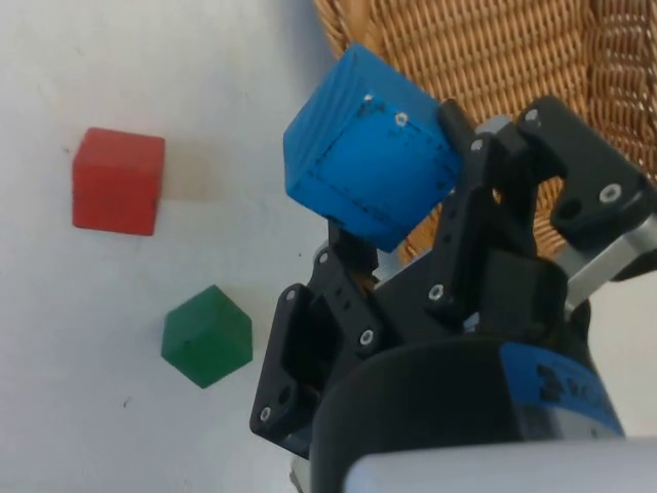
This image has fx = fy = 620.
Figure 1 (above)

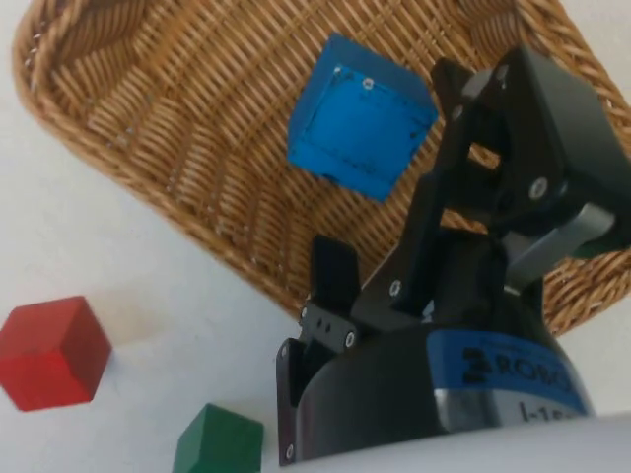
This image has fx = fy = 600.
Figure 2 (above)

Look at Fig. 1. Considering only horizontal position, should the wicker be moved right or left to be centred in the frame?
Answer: left
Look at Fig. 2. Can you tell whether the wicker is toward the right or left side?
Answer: left
